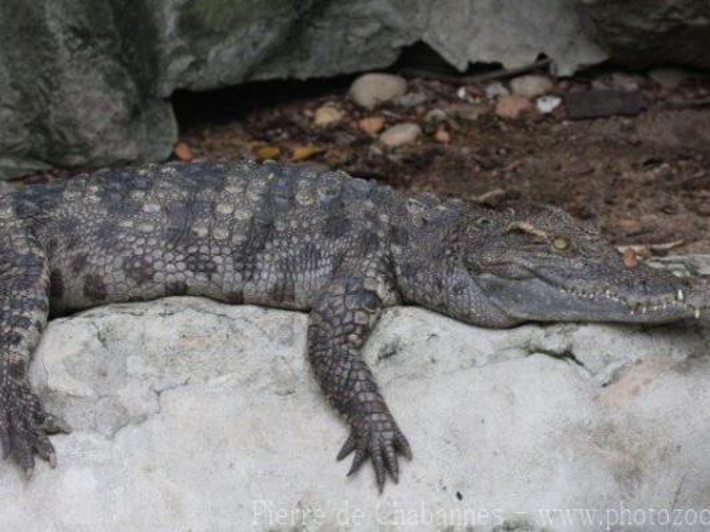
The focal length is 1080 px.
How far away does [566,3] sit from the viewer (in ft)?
22.5

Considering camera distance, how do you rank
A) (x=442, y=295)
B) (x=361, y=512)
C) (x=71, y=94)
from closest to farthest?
(x=361, y=512), (x=442, y=295), (x=71, y=94)

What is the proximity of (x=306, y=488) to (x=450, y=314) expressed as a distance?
1019 mm

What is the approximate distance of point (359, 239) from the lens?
449 cm

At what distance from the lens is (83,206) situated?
4.63 metres

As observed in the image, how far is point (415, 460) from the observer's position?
3.76 meters

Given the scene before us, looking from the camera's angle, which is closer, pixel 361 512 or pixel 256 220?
pixel 361 512

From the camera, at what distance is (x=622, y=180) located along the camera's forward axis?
6.20m

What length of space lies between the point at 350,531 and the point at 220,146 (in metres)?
3.62

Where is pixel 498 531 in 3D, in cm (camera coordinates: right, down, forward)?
(47, 88, 356)

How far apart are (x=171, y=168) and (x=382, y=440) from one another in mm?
1732

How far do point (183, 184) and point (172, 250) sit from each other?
32cm

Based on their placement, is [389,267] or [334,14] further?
[334,14]

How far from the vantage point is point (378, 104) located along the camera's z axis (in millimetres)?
7026

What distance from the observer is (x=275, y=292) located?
454cm

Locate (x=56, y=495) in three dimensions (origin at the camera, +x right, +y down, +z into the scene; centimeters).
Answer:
(-102, 78, 371)

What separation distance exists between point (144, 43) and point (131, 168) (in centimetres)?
149

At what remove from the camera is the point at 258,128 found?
6.90m

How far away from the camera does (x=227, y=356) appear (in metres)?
4.14

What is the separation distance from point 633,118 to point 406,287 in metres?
2.95

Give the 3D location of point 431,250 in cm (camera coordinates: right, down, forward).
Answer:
(32, -7, 444)

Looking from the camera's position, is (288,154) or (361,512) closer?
(361,512)

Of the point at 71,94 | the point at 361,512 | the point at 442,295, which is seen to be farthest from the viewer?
the point at 71,94
